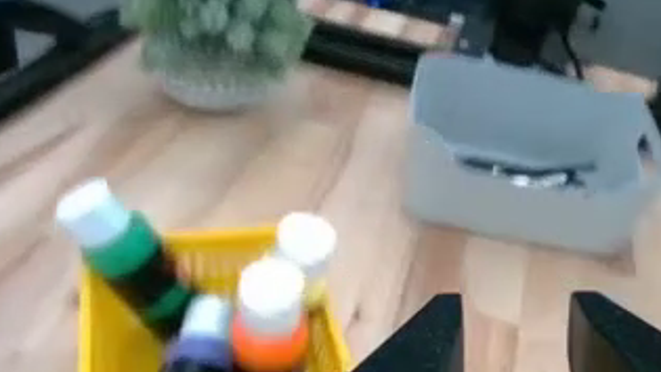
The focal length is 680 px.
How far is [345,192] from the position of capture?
535 mm

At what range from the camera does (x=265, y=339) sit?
0.299 meters

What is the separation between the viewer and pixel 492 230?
49.9cm

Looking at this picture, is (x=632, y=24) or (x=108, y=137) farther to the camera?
(x=632, y=24)

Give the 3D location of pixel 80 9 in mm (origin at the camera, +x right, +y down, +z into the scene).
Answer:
(-932, -673, 2849)

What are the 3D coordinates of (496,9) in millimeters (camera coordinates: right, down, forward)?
(155, -165, 622)

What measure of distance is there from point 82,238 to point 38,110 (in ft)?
0.910

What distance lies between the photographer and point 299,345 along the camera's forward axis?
307 millimetres

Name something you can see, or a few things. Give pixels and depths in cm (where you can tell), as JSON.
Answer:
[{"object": "small paint bottles", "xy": [208, 328], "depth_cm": 34.1}, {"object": "grey plastic tray", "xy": [536, 183]}]

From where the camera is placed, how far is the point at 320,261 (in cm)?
32.2

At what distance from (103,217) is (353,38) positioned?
0.452 metres

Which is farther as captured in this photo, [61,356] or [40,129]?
[40,129]

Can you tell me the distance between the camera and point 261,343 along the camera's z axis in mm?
300

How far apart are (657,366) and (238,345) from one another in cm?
25.2

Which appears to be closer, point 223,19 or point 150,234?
point 150,234

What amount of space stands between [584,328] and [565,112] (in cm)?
50.8

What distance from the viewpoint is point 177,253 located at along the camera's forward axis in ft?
1.266

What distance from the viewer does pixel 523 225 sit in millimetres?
491
